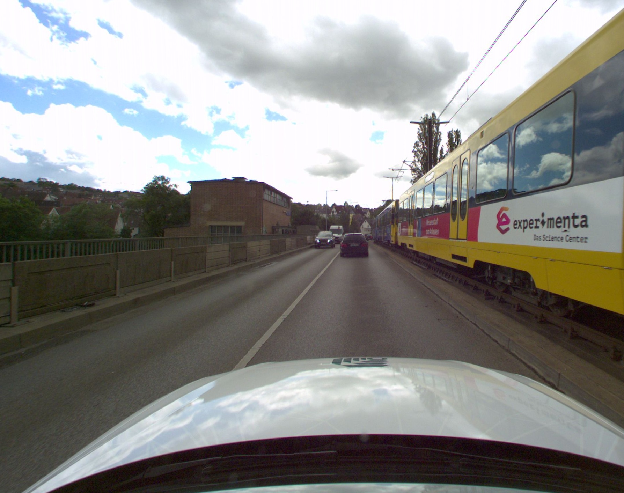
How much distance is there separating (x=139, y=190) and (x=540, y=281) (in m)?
86.7

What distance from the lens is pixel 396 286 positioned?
30.7 feet

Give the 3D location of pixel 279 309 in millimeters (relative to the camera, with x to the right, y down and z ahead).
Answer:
(-600, 1266, 7139)

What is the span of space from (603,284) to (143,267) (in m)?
8.84

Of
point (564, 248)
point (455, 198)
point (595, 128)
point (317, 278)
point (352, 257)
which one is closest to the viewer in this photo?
point (595, 128)

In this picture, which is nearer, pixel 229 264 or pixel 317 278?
pixel 317 278

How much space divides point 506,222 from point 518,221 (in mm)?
456

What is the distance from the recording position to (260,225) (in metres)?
52.3

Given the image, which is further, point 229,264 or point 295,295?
point 229,264

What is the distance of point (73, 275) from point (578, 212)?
7.91 m

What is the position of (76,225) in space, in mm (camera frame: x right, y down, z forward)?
(-52913, -5063, 85081)

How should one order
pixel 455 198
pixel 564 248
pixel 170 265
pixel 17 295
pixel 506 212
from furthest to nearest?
pixel 170 265
pixel 455 198
pixel 17 295
pixel 506 212
pixel 564 248

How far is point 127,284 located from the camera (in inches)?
321

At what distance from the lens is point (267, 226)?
5585cm

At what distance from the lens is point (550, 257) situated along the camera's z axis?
3.93 meters

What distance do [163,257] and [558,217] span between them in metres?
8.92

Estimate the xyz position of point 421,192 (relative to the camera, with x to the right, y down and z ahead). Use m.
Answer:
(4.28, -2.04, 12.52)

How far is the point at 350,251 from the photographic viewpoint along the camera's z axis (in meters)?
19.8

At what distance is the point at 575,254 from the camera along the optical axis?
11.2ft

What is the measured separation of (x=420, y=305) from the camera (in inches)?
273

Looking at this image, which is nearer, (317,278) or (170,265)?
(170,265)

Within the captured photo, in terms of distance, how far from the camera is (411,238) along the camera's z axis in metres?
14.5

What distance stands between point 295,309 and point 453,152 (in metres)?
5.61
